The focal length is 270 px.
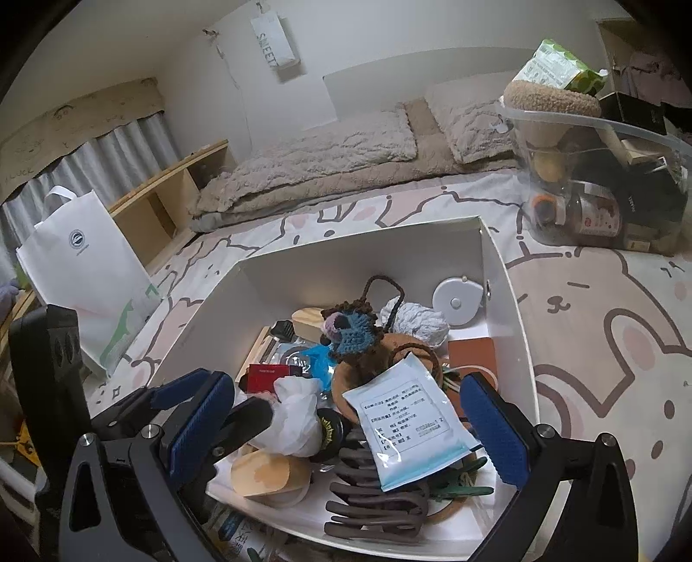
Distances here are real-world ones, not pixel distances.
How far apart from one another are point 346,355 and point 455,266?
0.15 m

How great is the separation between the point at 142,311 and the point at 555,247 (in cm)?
84.8

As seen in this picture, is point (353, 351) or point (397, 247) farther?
point (397, 247)

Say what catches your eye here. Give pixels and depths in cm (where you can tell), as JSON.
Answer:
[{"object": "white tape measure", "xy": [456, 298], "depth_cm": 26.7}, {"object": "white open box", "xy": [510, 304], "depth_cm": 14.6}, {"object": "white crumpled glove", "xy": [294, 415], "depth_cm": 17.0}, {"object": "crocheted toy", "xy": [350, 328], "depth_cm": 22.0}, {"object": "cartoon-print bedsheet", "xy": [606, 346]}, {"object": "clear plastic tub", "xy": [606, 173]}]

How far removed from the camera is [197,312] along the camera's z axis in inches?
10.61

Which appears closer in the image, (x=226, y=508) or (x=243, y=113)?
(x=226, y=508)

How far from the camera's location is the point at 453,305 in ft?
0.88

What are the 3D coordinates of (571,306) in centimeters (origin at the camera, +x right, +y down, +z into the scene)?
(26.3, 1.1, 23.3)

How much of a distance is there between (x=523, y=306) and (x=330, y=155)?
673mm

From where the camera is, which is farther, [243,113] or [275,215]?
[243,113]

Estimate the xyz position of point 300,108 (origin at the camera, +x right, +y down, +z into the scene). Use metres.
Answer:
(-0.210, -0.816, 0.928)

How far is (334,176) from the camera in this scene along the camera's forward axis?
0.70 metres

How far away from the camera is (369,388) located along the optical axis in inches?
7.77

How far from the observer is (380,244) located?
27.2cm

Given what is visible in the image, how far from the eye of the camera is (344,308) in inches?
9.91

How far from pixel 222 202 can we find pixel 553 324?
0.94 meters

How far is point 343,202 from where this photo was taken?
0.64 meters

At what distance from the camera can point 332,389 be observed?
0.22 meters
